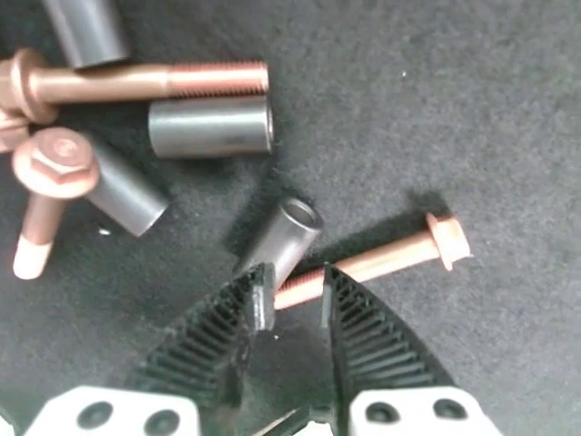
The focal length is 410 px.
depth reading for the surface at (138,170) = 5 inches
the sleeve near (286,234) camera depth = 5 inches
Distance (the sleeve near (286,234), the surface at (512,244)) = 3 inches
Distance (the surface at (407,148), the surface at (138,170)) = 3 inches
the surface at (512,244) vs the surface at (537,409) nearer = The surface at (512,244)
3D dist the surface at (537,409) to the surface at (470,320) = 3 inches
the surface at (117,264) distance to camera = 6 inches
